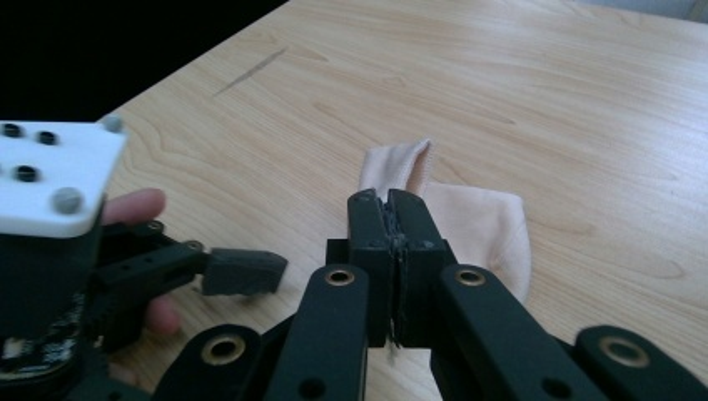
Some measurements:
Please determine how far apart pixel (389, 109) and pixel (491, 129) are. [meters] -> 0.077 meters.
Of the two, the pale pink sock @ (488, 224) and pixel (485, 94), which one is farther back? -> Pixel (485, 94).
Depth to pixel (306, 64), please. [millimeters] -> 335 millimeters.
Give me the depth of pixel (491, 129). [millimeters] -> 255 millimeters.
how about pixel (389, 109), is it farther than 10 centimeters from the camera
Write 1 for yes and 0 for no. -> 1
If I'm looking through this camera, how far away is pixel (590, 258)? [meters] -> 0.190 meters.
